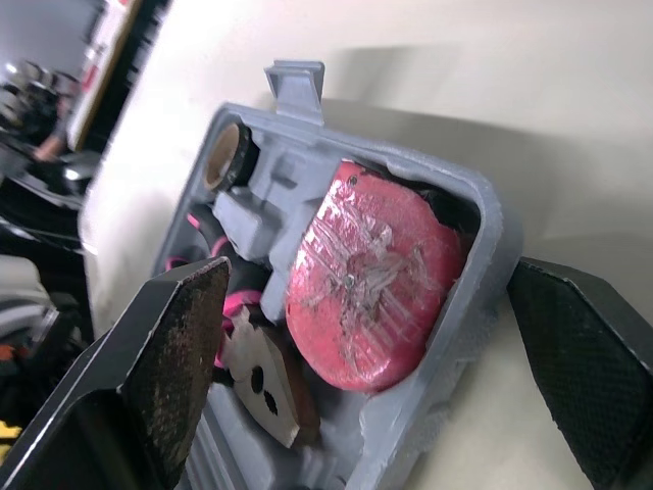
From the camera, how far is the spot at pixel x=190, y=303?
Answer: Looks like 75 millimeters.
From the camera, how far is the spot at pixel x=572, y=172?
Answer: Looks like 86 millimeters.
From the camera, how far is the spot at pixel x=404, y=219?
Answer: Looks like 96 millimeters.
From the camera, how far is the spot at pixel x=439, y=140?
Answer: Looks like 116 millimeters.
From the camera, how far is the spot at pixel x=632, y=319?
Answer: Looks like 63 millimeters.
